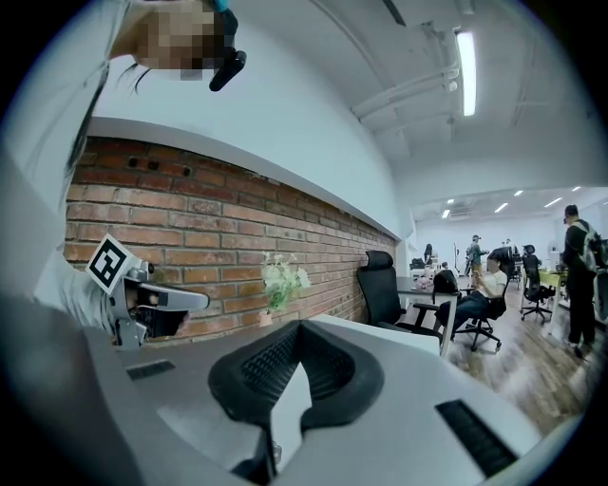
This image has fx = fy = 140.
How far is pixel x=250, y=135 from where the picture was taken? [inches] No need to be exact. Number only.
16

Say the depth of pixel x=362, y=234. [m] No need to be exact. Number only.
1.27

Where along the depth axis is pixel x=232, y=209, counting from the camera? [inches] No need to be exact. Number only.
19

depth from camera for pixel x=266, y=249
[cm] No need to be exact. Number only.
58

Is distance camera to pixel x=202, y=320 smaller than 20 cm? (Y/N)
N

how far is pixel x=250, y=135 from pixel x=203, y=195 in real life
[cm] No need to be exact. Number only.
26

